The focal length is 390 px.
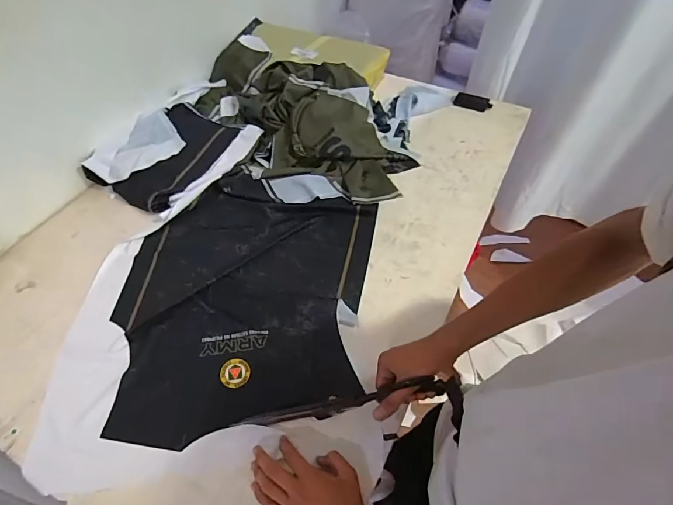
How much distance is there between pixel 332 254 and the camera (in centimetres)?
73.2

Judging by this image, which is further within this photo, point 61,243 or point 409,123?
point 409,123

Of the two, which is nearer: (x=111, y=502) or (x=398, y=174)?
(x=111, y=502)

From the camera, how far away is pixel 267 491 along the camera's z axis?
1.514 feet

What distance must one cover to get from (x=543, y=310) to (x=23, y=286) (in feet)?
2.763

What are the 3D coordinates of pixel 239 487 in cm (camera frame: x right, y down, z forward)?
(-12.9, 31.1, 49.0)

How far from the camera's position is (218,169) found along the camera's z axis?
2.793 ft

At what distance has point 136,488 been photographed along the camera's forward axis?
0.477m

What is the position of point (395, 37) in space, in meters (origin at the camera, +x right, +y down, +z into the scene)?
(0.232, -0.863, 1.629)

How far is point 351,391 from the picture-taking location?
0.559m

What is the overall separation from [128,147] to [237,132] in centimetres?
24.7

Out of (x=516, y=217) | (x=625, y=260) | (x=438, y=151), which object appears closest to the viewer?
(x=625, y=260)

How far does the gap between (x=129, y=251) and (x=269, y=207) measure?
11.29 inches

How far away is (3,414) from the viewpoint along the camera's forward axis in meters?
0.523

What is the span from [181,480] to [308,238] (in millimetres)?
454

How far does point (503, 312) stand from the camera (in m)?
0.481

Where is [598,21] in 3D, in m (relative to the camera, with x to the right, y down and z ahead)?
(0.631, -0.557, 1.023)

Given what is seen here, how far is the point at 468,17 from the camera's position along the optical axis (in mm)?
2257

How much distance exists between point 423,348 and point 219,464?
31.5 cm

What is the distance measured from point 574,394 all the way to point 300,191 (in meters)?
0.634

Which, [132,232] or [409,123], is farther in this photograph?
[409,123]

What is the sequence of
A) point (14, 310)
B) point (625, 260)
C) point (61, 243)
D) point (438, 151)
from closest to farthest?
point (625, 260) < point (14, 310) < point (61, 243) < point (438, 151)

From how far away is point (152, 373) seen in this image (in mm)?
575
